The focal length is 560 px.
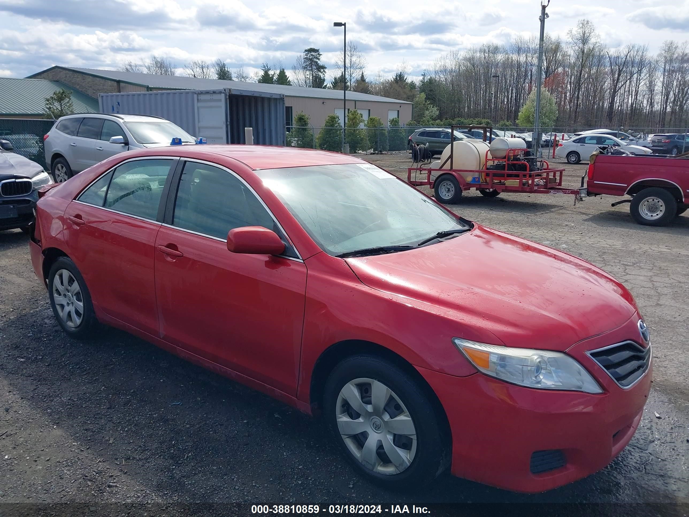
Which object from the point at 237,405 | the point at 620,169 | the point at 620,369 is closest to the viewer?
the point at 620,369

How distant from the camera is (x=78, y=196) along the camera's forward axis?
4.53 metres

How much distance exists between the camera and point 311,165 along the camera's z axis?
12.5 ft

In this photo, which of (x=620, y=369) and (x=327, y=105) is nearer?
(x=620, y=369)

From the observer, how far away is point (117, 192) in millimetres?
4250

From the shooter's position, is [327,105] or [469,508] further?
[327,105]

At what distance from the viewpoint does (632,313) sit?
296 centimetres

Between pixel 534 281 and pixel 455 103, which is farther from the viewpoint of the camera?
pixel 455 103

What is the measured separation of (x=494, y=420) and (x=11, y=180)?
8.36m

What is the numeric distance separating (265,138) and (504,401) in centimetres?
1642

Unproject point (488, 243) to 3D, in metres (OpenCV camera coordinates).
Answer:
(0.94, -0.10, 3.64)

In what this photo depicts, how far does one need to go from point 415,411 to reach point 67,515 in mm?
1726

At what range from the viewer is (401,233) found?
349cm

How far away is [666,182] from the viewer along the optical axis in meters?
10.7

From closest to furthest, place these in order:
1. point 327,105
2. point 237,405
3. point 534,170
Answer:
point 237,405, point 534,170, point 327,105

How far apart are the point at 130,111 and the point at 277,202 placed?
17144 mm

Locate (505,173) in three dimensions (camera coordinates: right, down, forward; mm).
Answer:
(3786, -1998, 13062)

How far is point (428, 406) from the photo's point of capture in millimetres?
2543

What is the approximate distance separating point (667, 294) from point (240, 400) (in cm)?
512

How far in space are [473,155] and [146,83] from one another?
3179 cm

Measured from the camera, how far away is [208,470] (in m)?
3.01

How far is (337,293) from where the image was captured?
2834 mm

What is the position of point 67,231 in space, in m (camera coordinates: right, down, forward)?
(-2.21, -0.21, 4.45)
